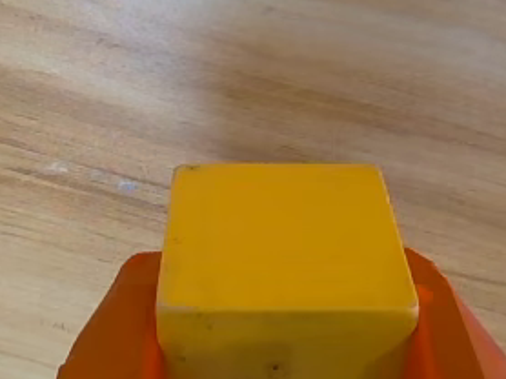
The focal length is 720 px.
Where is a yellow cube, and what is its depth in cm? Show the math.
Pixel: (286, 308)
Opposite edges: (157, 307), (415, 307)
Size in pixels = 415 - 157 = 258 px
True size ≈ 4.1 cm
Depth = focal length · true size / size in pixels = 720 · 4.1 / 258 = 11.4 cm
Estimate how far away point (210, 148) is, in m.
0.185
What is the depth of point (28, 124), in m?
0.185
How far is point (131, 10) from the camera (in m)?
0.168
